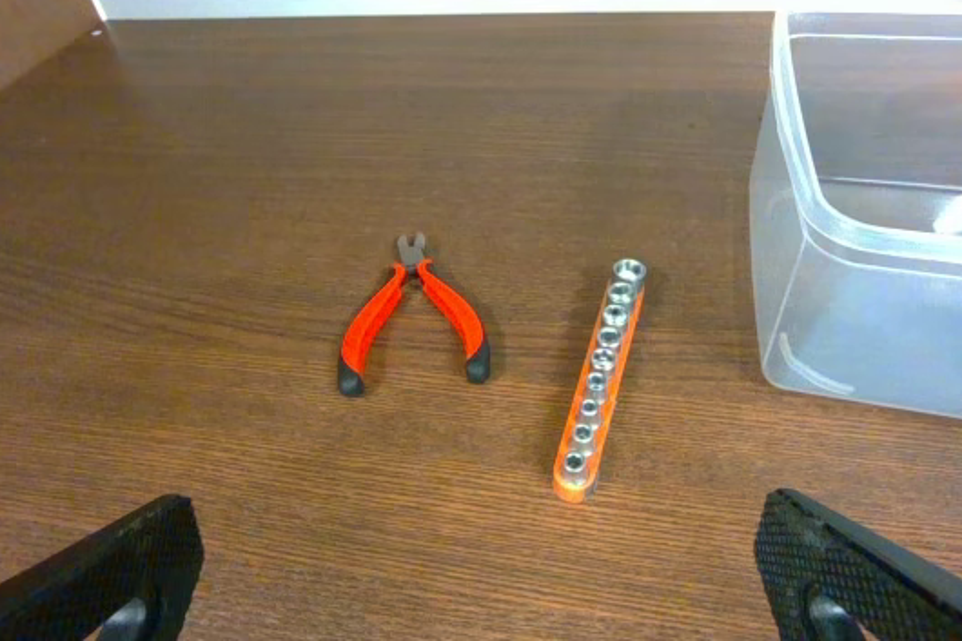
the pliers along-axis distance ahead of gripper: 23 centimetres
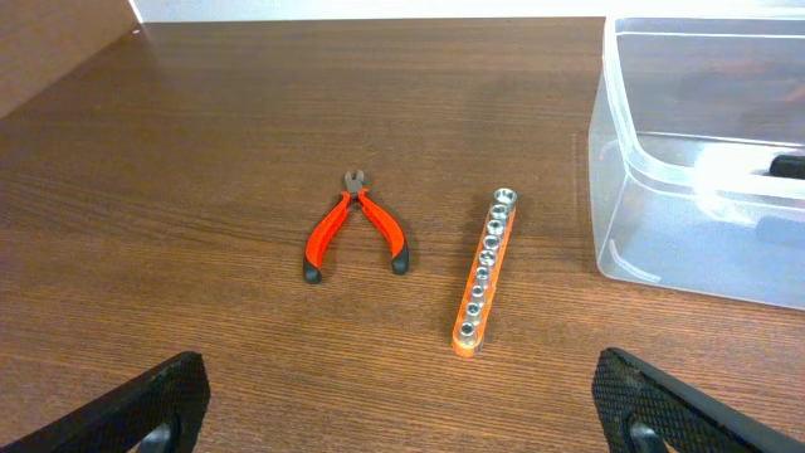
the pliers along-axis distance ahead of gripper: 23 centimetres
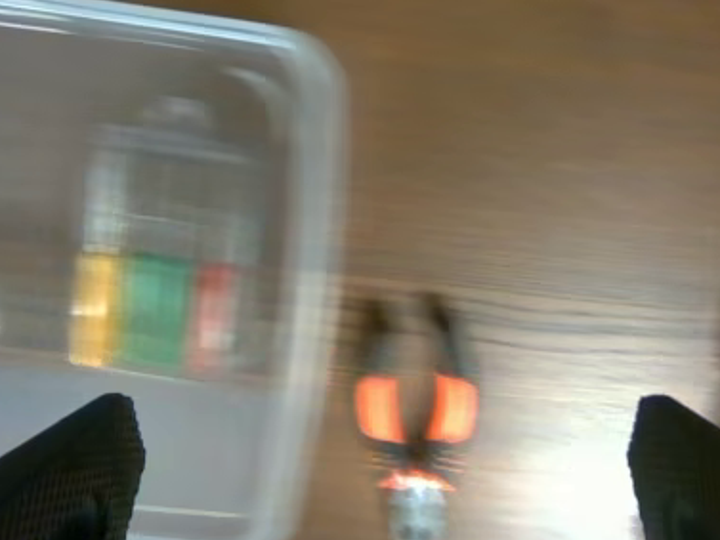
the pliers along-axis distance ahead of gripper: 16 centimetres
